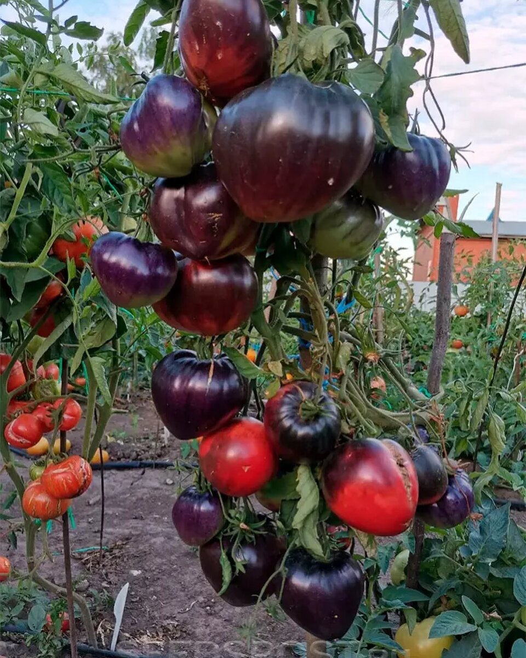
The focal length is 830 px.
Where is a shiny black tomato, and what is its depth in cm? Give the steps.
Position in the image: (322, 592)
Edge pixels: (302, 548), (341, 636)
Size in the image = √((341 − 302)² + (636 − 548)²) = 96 px
Real size ≈ 8.4 cm
Distance from the camera = focal length × real size ÷ size in the image = 830 × 8.4 ÷ 96 = 72.6 cm
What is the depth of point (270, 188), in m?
0.564
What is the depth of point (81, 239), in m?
1.043
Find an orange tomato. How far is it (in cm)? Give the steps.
Position in the image: (81, 240)
Edge pixels: (59, 260), (101, 220)
Size in the image = √((101 − 59)² + (260 − 220)²) = 58 px
Real size ≈ 7.3 cm
Distance from the camera = focal length × real size ÷ size in the image = 830 × 7.3 ÷ 58 = 104.5 cm
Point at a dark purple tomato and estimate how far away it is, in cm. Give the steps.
Position in the image: (291, 147)
Edge pixels: (219, 175), (370, 114)
Size in the image = √((370 − 219)² + (175 − 114)²) = 163 px
Real size ≈ 11.0 cm
Distance from the camera = focal length × real size ÷ size in the image = 830 × 11.0 ÷ 163 = 56.0 cm
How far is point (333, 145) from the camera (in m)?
0.557
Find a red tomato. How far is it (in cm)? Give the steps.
Position in the image: (371, 486)
Edge pixels: (335, 449), (409, 523)
Size in the image = √((409 − 335)² + (523 − 449)²) = 105 px
Real size ≈ 8.4 cm
Distance from the camera = focal length × real size ÷ size in the image = 830 × 8.4 ÷ 105 = 66.4 cm
